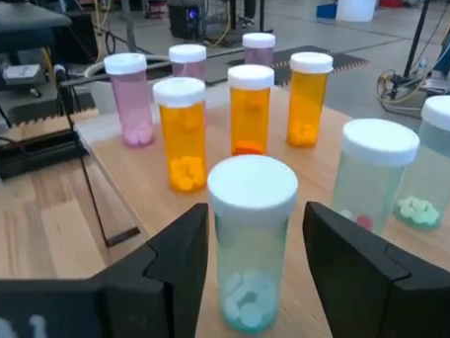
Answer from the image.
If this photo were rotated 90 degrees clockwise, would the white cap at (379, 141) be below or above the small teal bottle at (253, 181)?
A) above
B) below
B

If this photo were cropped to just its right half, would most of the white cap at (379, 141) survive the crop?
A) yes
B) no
A

